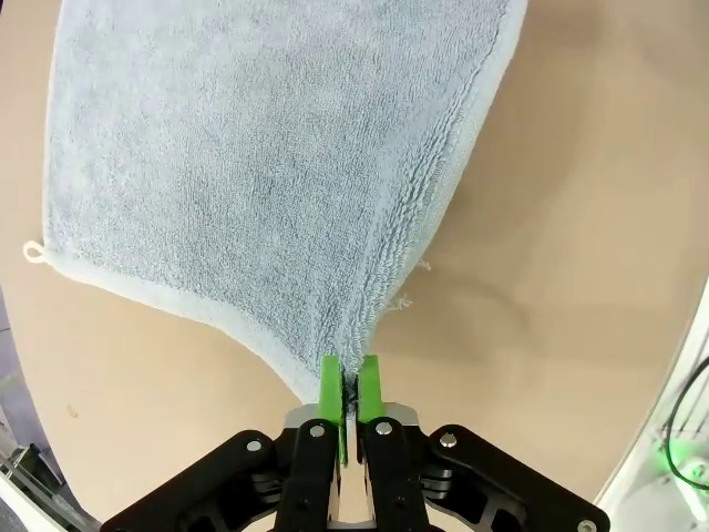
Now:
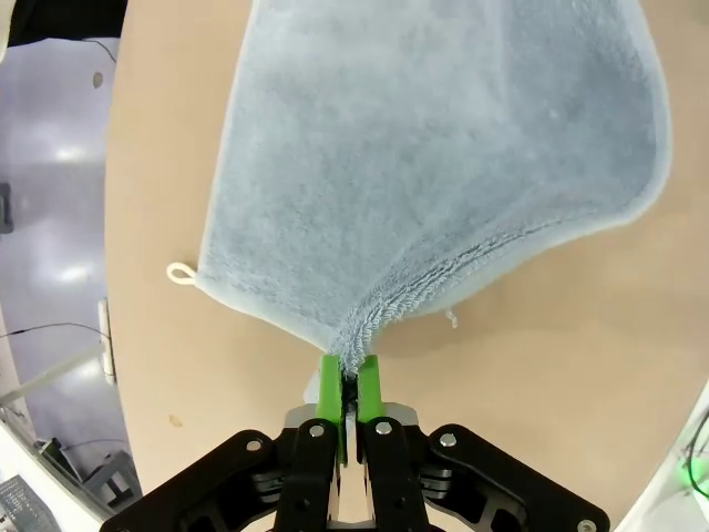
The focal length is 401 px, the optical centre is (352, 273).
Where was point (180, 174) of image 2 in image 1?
[24, 145]
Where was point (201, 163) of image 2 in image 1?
[38, 129]
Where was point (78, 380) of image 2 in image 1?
hidden
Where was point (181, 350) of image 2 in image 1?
[49, 337]
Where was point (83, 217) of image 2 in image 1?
hidden
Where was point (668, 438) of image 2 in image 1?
[630, 425]
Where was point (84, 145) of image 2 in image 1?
hidden
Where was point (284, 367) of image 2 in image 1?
[130, 348]
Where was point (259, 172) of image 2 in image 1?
[79, 125]
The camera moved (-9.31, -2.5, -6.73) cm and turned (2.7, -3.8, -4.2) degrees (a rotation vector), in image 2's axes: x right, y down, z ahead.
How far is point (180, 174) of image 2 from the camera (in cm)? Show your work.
Match in image 1: (24, 145)
Lens distortion: too large to triangulate
Estimated depth ≈ 33.0 cm
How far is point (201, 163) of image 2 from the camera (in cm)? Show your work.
Match in image 1: (38, 129)
Lens distortion: too large to triangulate
Estimated depth ≈ 32.0 cm
